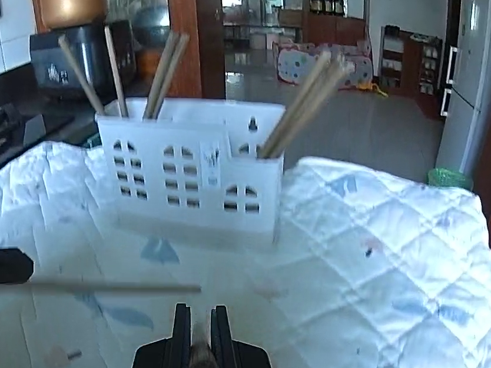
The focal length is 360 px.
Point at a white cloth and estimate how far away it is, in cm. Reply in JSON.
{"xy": [374, 298], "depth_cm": 31.7}
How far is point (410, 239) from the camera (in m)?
0.371
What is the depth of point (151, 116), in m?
0.336
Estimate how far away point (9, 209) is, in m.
0.493
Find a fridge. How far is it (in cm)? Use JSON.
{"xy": [479, 52], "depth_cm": 123.1}
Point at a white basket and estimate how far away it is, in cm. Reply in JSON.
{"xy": [188, 174], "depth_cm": 35.9}
